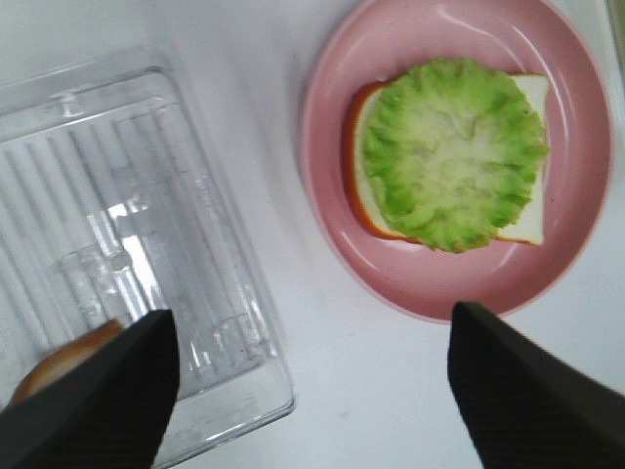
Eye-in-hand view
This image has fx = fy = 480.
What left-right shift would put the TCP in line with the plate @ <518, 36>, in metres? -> 0.14 m right.
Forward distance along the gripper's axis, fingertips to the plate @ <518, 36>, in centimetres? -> About 23 cm.
